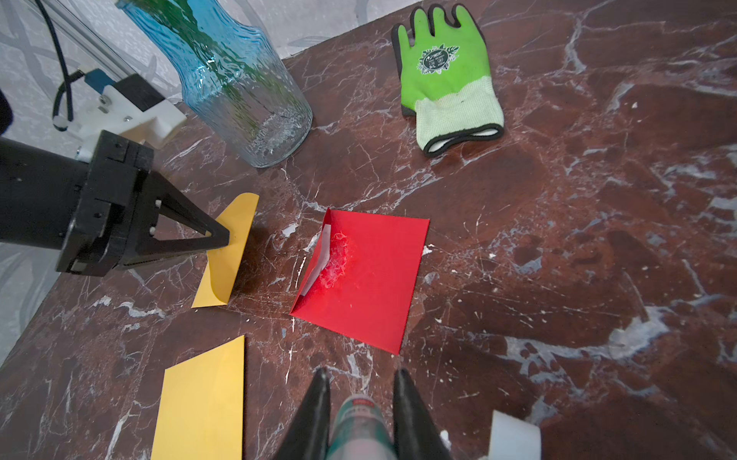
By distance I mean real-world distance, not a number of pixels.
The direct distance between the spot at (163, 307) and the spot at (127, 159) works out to 229 mm.
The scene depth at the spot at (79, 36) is 563 mm.
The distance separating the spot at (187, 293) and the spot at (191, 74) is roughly 239 mm.
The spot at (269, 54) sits 306 mm from the camera.
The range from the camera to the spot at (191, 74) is 281 mm.
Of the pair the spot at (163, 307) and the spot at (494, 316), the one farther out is the spot at (163, 307).
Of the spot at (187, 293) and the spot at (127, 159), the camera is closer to the spot at (127, 159).
